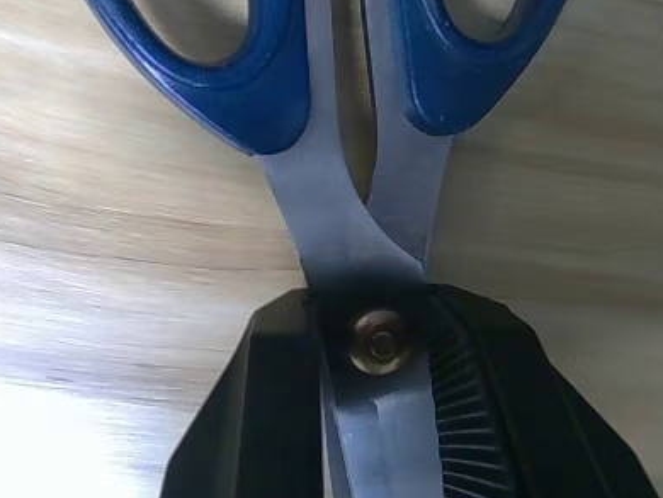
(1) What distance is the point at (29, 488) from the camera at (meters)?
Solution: Roughly 0.115 meters from the viewpoint.
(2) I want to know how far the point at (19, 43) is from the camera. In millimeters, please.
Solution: Somewhere near 100 millimeters.
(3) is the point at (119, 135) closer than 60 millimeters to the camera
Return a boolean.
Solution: False
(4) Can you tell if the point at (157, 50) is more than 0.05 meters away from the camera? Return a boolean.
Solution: True
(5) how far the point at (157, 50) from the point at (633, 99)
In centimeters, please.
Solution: That's roughly 7.7 centimeters.
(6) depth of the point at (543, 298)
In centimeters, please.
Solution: About 11.5 centimeters.
